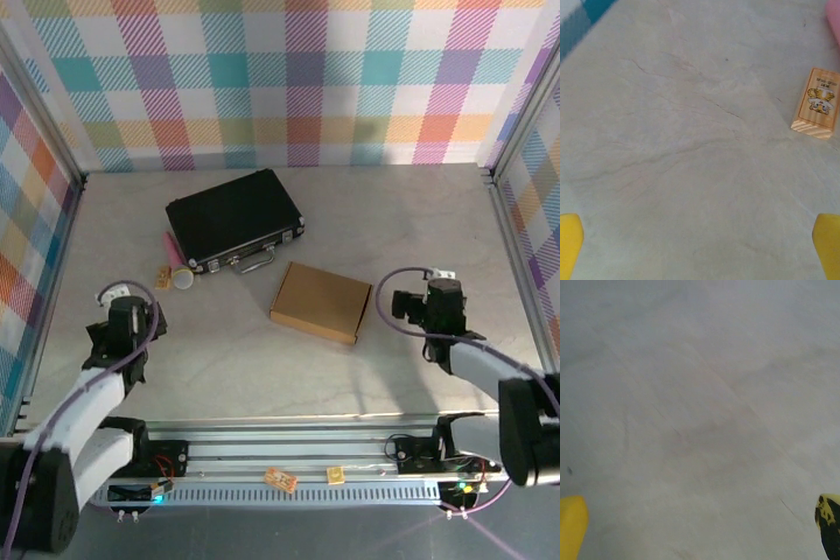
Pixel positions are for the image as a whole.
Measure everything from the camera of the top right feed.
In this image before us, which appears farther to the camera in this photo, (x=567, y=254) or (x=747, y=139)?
(x=747, y=139)

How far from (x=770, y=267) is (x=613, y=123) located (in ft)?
0.53

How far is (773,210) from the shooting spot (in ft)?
0.52

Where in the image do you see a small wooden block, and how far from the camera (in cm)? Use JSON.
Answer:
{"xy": [819, 102], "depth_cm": 17.9}

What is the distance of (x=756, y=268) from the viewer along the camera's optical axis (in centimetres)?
14.3

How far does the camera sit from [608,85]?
218mm

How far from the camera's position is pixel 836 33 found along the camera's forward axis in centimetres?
21.7

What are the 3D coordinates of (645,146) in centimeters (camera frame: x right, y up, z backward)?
(-4.4, -0.5, -18.6)

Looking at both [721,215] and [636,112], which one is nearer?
[721,215]

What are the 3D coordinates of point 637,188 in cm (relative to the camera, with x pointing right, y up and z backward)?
(-4.7, -3.6, -17.0)

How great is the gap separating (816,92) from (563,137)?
0.699 ft

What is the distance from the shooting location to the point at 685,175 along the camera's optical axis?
17.3 centimetres

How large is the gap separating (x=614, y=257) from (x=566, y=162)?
0.09 meters

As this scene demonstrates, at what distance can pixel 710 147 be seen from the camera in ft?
0.60

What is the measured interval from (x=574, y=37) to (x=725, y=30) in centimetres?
20.2

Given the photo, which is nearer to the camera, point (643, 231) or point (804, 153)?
point (643, 231)

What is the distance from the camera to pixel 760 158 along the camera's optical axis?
0.18 meters

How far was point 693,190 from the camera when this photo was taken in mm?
168
